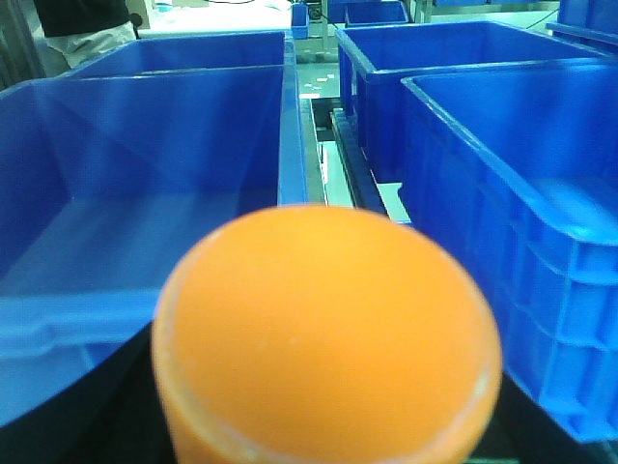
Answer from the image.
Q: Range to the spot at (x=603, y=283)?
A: approximately 25.6 cm
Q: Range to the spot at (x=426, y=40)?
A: approximately 93.8 cm
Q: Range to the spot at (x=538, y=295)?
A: approximately 29.4 cm
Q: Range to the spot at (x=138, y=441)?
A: approximately 8.3 cm
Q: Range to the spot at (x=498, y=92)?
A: approximately 60.5 cm
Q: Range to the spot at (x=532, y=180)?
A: approximately 66.7 cm
